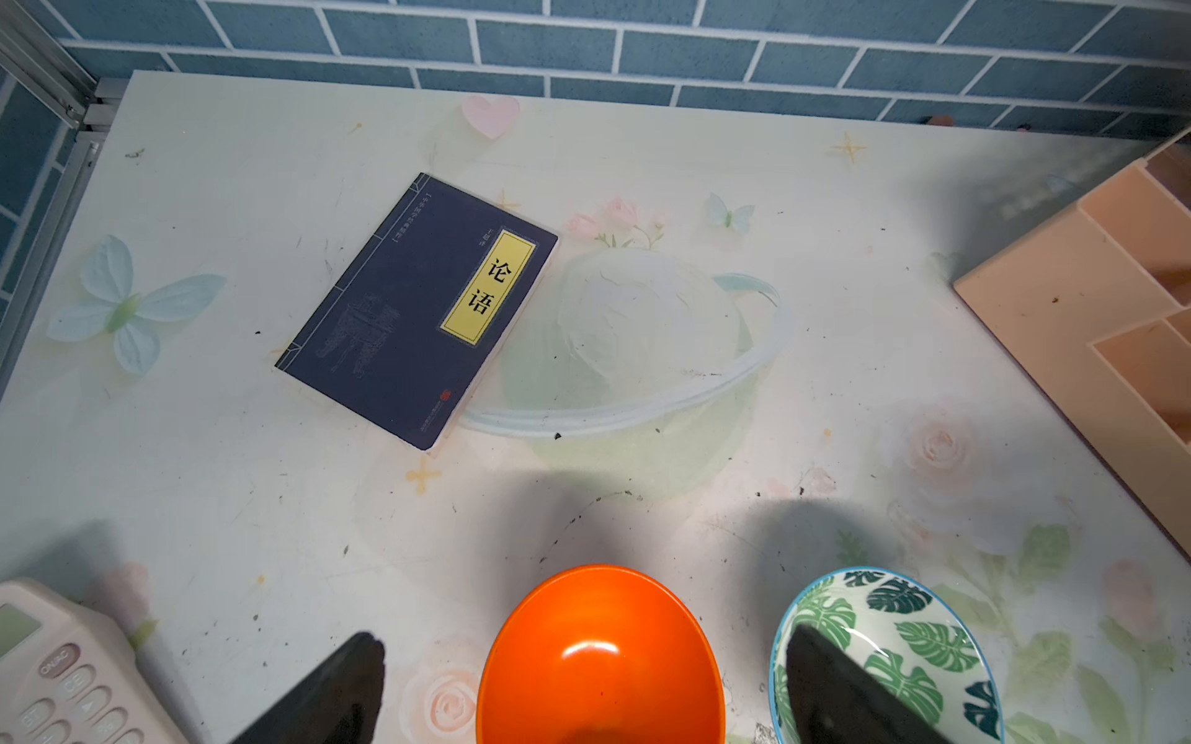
Q: How broad is the dark blue book at [419, 309]? Give it in m. Format: JSON
A: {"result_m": 0.129}
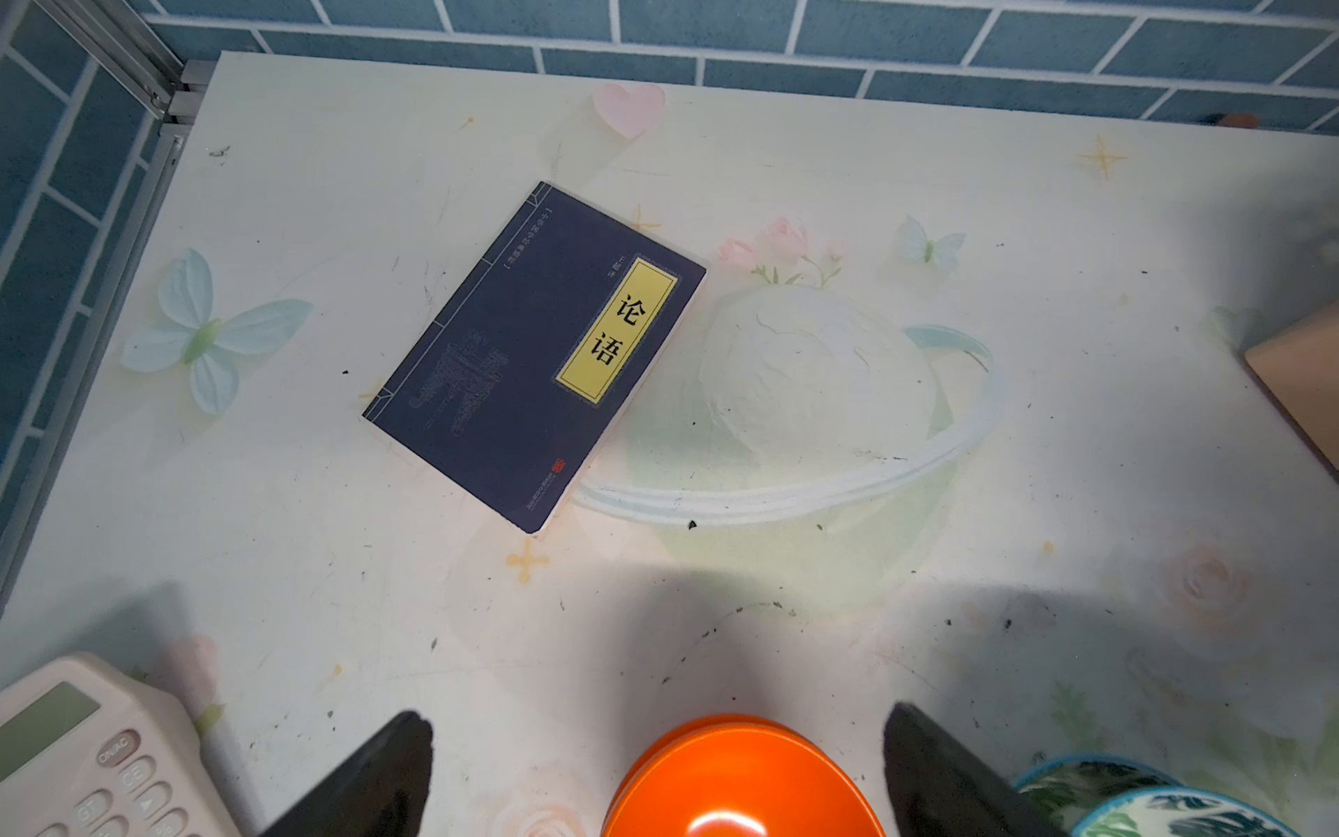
Q: How broad is the dark book at [535, 353]? Give it in m. Format: JSON
A: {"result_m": 0.128}
